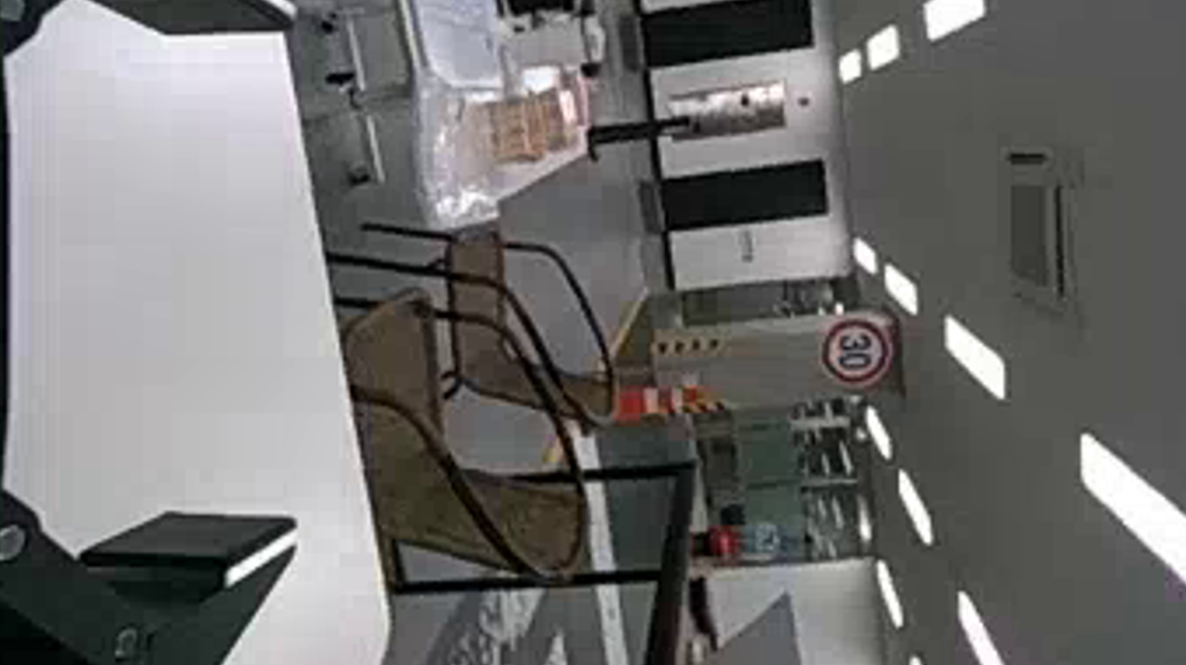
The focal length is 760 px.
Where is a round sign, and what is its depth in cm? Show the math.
Location: (858, 344)
Edges: (823, 351), (893, 351)
Size in the image = 893 - 823 = 70 px
Actual size ≈ 44.4 cm
Distance = focal length · actual size / size in the image = 760 · 44.4 / 70 = 482.1 cm
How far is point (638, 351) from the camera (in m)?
8.009
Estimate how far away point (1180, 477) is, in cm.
293.3
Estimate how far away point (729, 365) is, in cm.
817.7
